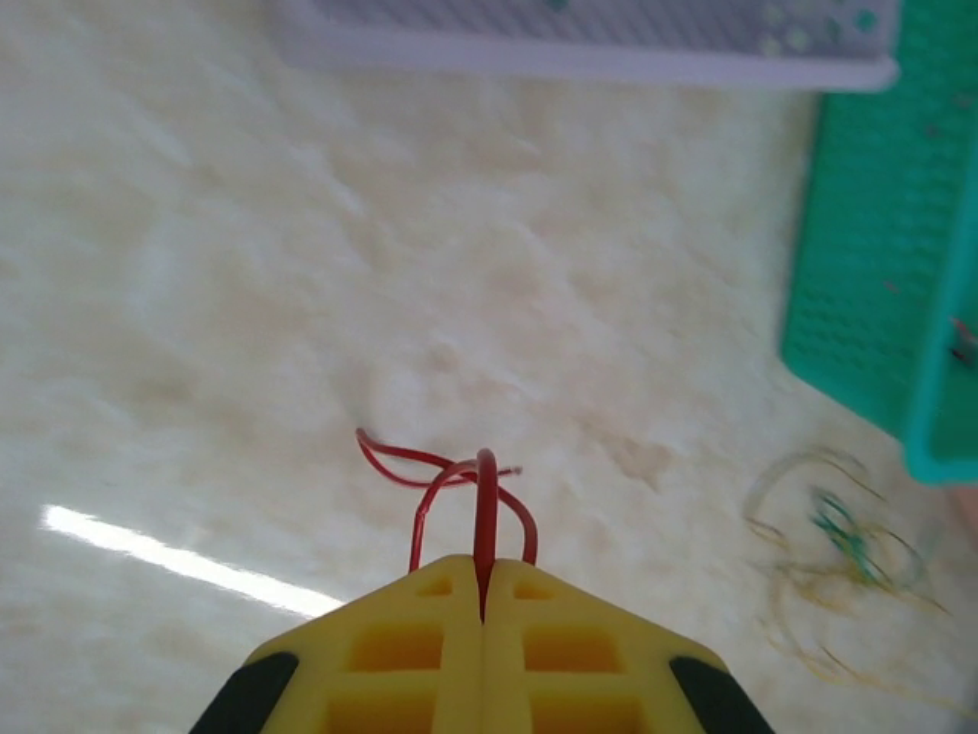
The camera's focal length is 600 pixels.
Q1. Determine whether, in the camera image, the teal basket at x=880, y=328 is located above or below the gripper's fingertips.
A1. The teal basket at x=880, y=328 appears above the gripper's fingertips in the camera image.

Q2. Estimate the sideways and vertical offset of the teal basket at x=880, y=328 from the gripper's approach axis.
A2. You'd move 8.0 inches to the right and 1.6 inches down.

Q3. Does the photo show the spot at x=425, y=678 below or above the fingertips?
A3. The spot at x=425, y=678 appears below the fingertips in the photo.

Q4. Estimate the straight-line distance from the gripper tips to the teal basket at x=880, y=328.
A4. Around 11.8 inches, I'd say.

